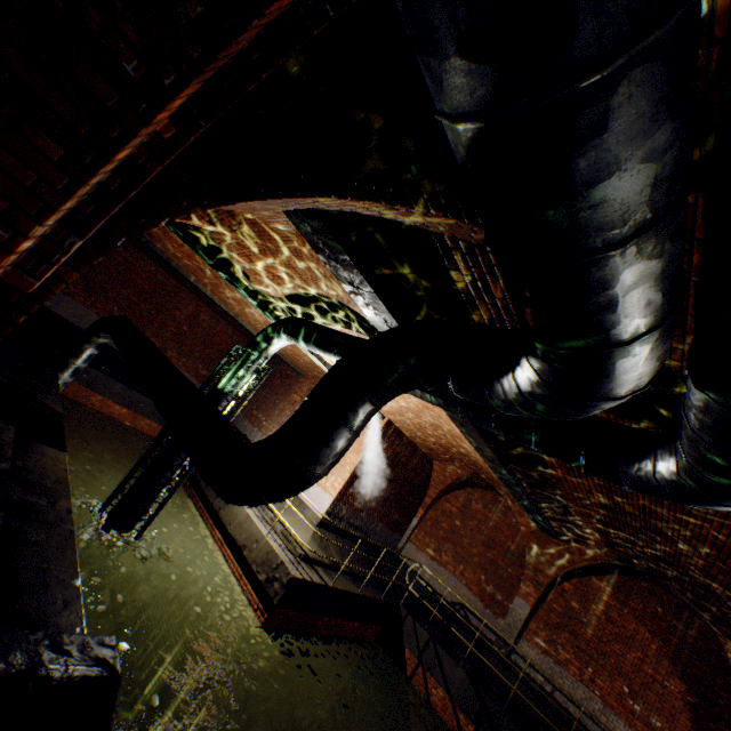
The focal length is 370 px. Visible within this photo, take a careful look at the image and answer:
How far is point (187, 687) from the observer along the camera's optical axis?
7.92 meters

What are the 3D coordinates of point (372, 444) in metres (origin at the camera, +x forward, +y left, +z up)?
(11.98, -0.24, -2.60)

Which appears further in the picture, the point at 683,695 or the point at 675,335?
the point at 683,695

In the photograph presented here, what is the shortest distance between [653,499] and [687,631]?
25.2 feet

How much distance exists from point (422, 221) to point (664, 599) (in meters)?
12.9

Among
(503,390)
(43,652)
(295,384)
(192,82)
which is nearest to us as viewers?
(192,82)

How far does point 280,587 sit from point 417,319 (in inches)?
278

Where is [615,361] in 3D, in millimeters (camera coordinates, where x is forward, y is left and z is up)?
(1524, -1041, 17)

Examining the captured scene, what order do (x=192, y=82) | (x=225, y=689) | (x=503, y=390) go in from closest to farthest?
(x=192, y=82), (x=503, y=390), (x=225, y=689)

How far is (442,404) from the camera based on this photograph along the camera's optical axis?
5023 millimetres

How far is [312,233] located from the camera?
356 centimetres

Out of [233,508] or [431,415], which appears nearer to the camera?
[431,415]

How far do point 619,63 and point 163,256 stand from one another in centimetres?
1269

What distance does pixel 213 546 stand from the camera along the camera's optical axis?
987 cm

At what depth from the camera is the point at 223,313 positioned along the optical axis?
17047 mm

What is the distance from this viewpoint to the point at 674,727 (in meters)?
8.73

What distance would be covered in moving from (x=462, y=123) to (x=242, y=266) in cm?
708

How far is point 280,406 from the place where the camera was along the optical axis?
1555 centimetres

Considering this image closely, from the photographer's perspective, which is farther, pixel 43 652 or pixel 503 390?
pixel 43 652

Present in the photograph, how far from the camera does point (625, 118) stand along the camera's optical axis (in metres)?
0.86

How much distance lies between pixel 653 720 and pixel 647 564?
3.83 m

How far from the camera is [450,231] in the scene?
2.85 metres

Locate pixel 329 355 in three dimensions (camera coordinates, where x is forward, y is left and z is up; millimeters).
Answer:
(6996, 689, 186)
